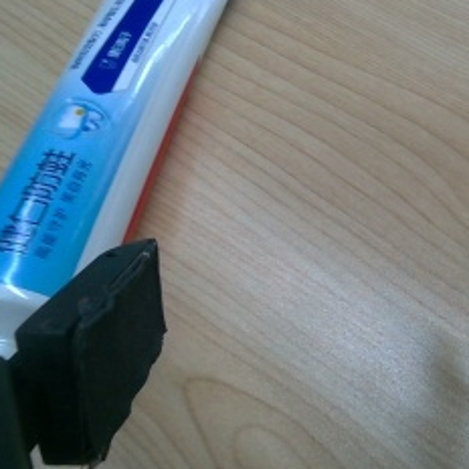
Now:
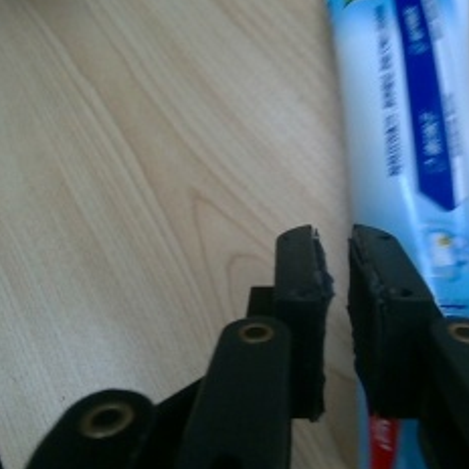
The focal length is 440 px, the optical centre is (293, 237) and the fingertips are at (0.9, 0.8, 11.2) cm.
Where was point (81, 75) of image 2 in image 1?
out of view
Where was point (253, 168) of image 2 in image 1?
[2, 131]
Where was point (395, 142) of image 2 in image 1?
[88, 48]
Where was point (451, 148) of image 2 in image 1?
[133, 55]
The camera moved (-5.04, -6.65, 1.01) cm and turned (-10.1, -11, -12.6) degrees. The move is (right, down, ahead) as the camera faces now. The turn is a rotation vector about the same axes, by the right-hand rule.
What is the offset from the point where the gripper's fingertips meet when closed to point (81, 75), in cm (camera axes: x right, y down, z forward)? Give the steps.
Match in image 1: out of view, so can't triangulate
Depth ~ 19.3 cm
Right of the camera = (x - centre x) * depth / focal length = (81 - 293) * 19.3 / 440 = -9.3 cm
Down from the camera = (y - centre y) * depth / focal length = (75 - 237) * 19.3 / 440 = -7.1 cm
From the fingertips = (right, down, depth) - fingertips = (-9.3, -7.1, 19.3) - (0.9, 0.8, 11.2) = (-10.2, -7.9, 8.1) cm
Between the fingers? no
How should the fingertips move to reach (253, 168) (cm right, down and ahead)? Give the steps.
Match in image 1: (2, 131)
Lens distortion: small
With the camera's turn undone = (2, 131) rotated by (10.1, 11, 12.6) degrees = (132, 8)
Shift in y = 8 - 168 = -160 px
Pixels from centre = 8 - 237 = -229 px
Depth = (focal length * move down - pixels from centre * move ahead) / shift = (440 * (-6.65) - (-229) * 1.01) / (-160) = (-2926 - (-231.29)) / (-160) = -2694.71 / (-160) = 16.8 cm
Right of the camera = (x - centre x) * depth / focal length = (253 - 293) * 16.8 / 440 = -1.5 cm
Down from the camera = (y - centre y) * depth / focal length = (168 - 237) * 16.8 / 440 = -2.6 cm
From the fingertips = (right, down, depth) - fingertips = (-1.5, -2.6, 16.8) - (0.9, 0.8, 11.2) = (-2.4, -3.4, 5.6) cm
Between the fingers? no
